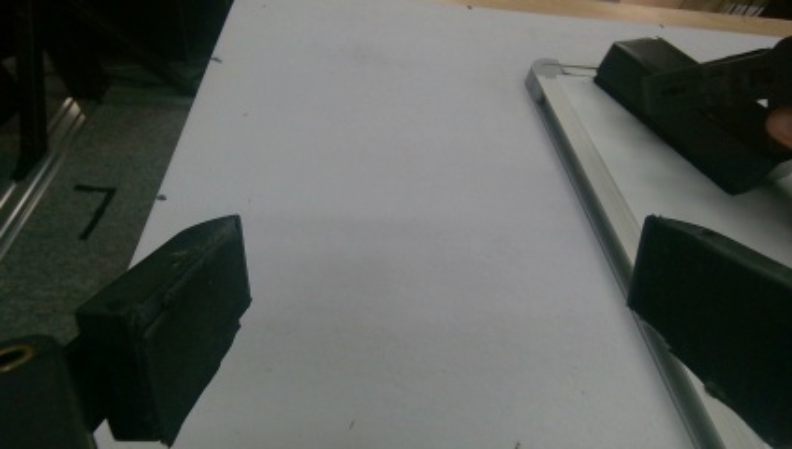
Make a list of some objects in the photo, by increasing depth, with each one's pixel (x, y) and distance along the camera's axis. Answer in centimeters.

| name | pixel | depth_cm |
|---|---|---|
| whiteboard | [426, 268] | 18.1 |
| whiteboard | [621, 173] | 23.0 |

